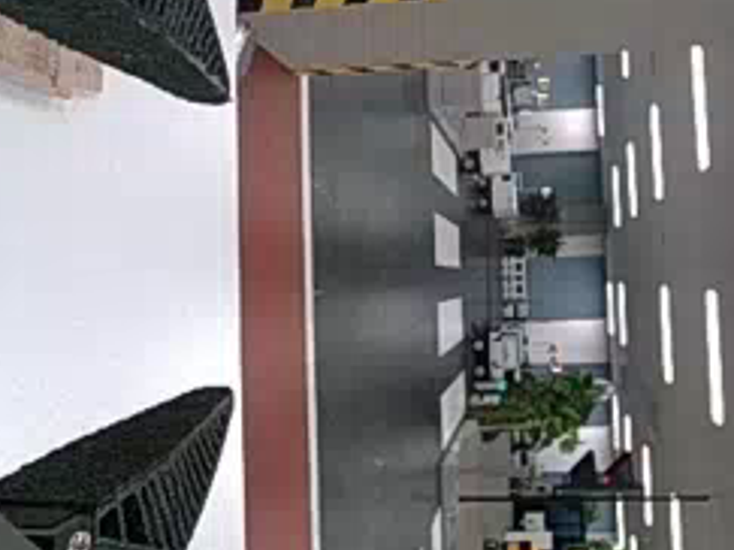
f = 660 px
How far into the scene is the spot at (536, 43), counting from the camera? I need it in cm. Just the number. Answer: 253.3
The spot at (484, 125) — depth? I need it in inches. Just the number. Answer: 325.1
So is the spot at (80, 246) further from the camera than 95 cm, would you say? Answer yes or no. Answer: no
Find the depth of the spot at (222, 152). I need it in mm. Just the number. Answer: 580
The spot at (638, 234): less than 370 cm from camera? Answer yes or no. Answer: no
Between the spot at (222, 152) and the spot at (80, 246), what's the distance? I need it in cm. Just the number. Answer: 19.1
